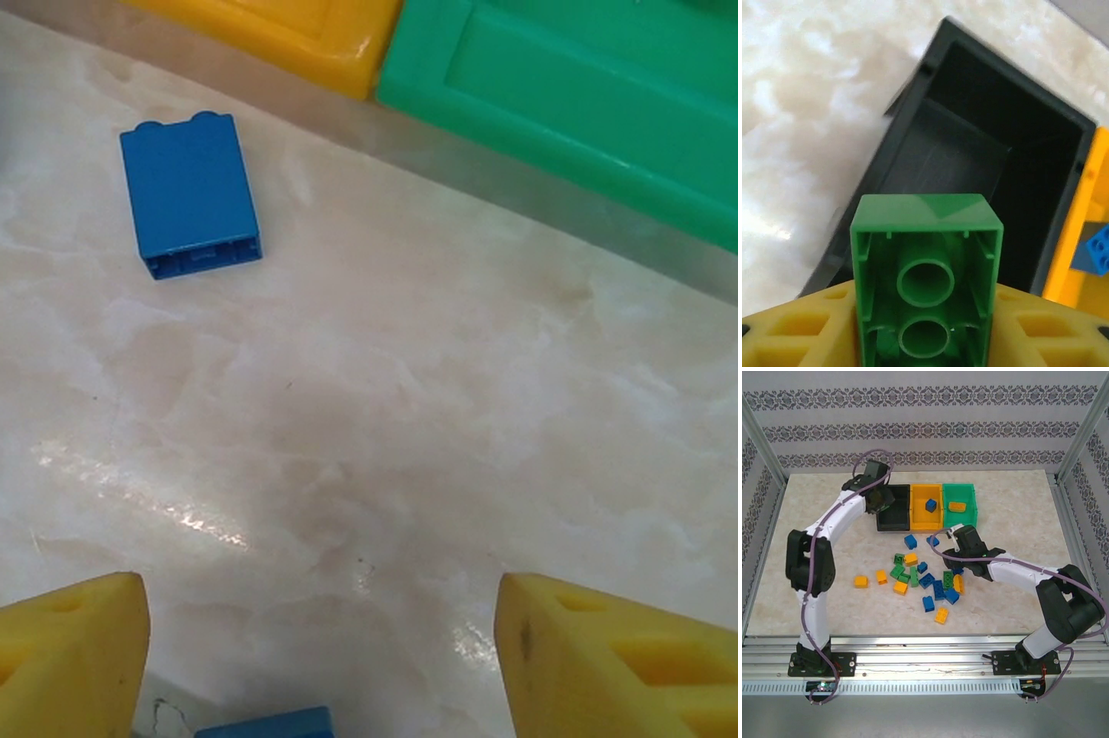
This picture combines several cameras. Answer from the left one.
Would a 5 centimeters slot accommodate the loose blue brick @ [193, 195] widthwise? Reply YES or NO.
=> YES
